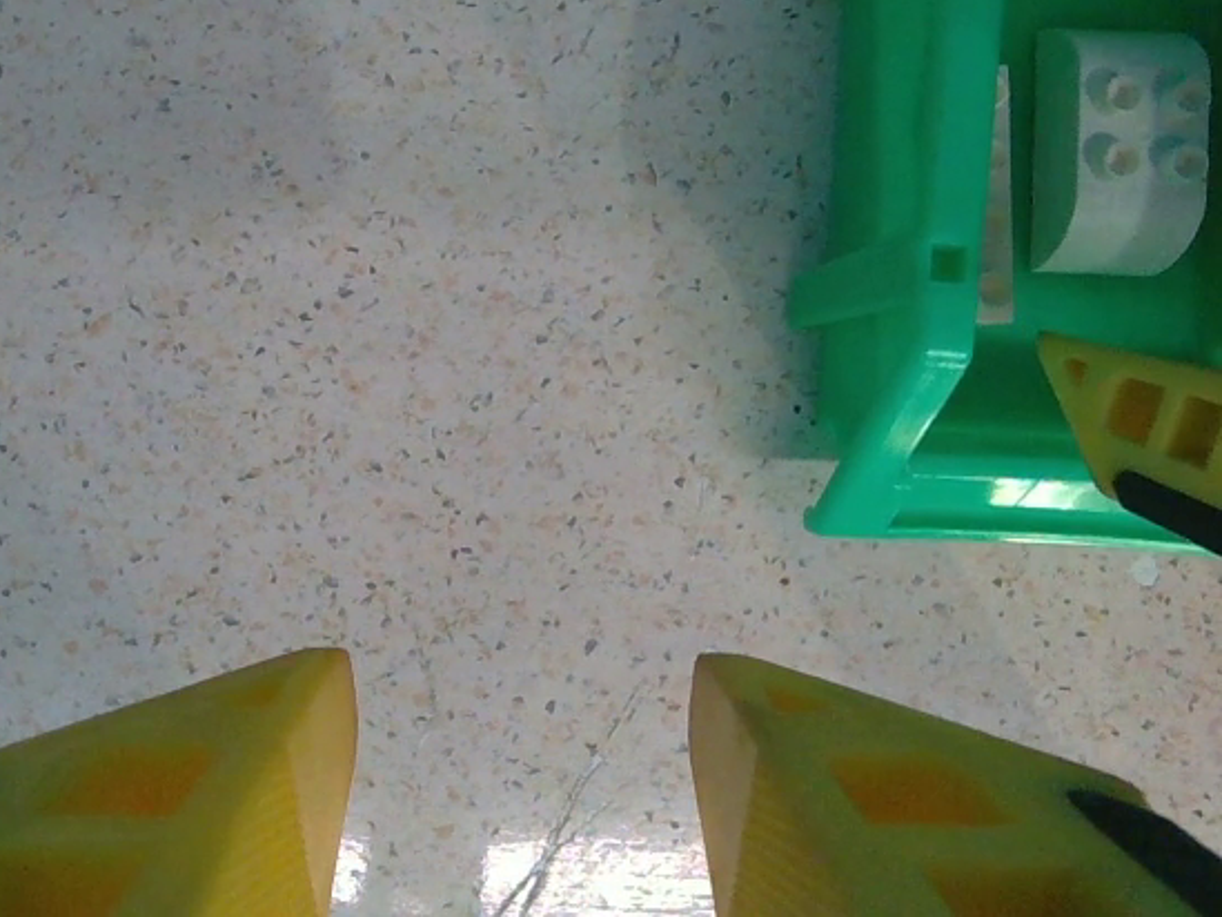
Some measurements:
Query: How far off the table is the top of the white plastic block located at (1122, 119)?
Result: 26 mm.
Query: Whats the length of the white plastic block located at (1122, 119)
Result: 59 mm.
